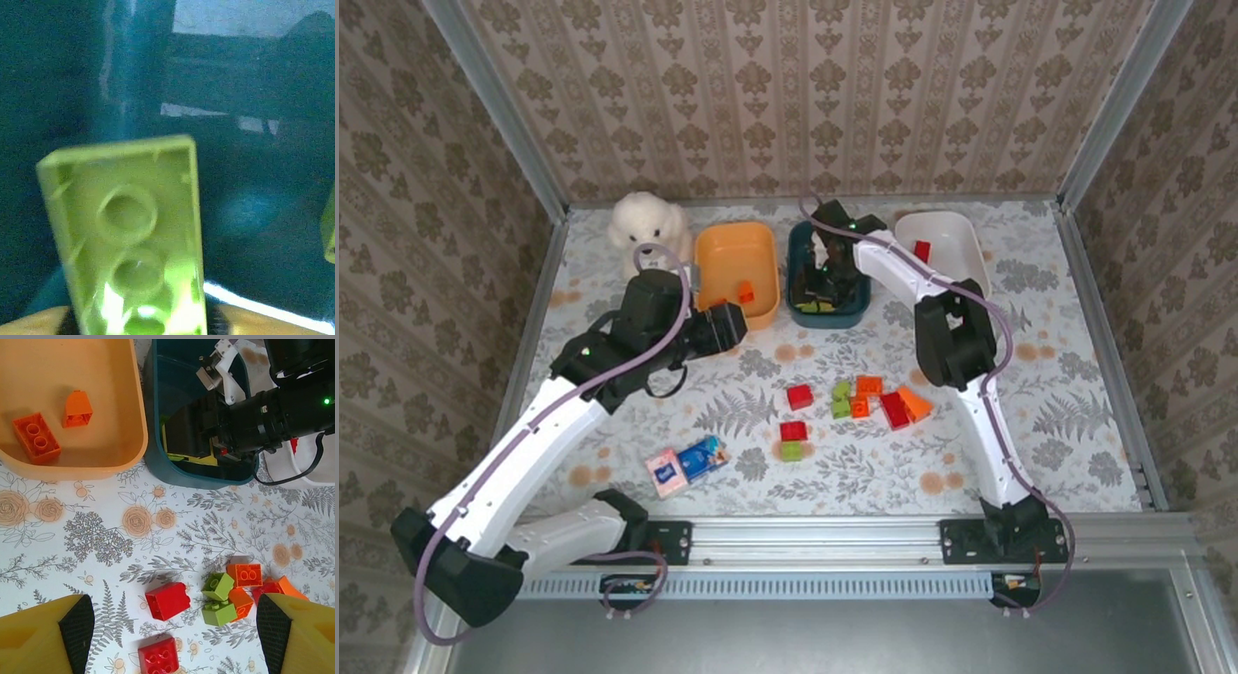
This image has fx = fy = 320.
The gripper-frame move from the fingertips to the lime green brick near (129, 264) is 0.00 m left, 0.02 m up and 0.00 m forward.
